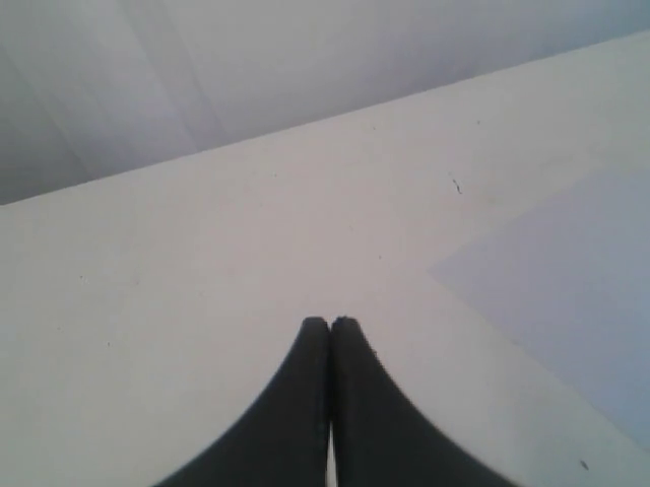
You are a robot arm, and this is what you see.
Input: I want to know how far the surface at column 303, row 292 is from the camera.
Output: 412 mm
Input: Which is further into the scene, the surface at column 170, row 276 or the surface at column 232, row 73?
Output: The surface at column 232, row 73
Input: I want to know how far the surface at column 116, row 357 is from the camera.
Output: 408 mm
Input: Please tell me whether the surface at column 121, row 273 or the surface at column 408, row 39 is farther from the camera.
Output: The surface at column 408, row 39
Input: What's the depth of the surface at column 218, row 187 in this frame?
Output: 622 mm
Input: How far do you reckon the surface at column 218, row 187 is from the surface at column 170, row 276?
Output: 167 mm
